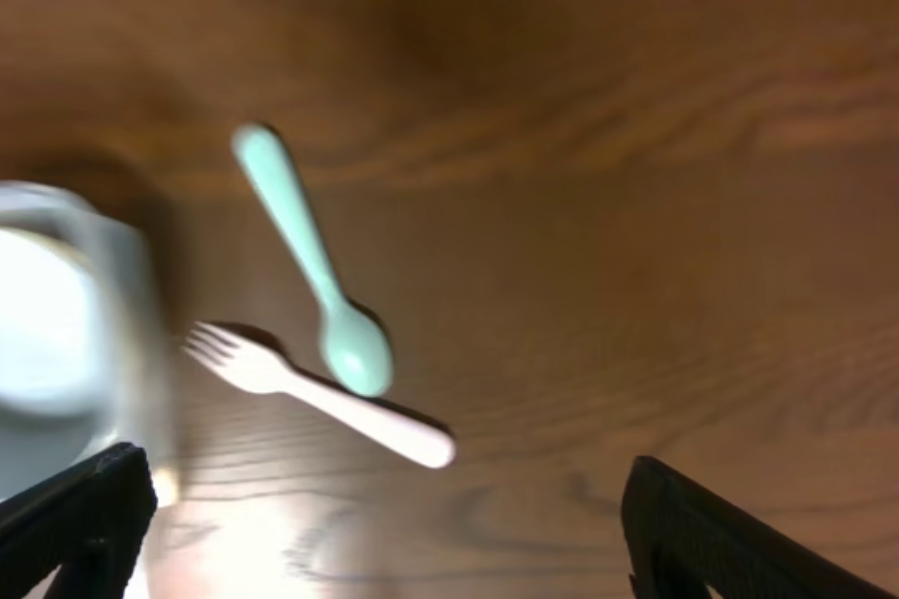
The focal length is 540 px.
fingertip-to-pale green spoon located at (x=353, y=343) distance - 20.3 cm
fingertip-to-white fork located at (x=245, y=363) distance - 21.6 cm
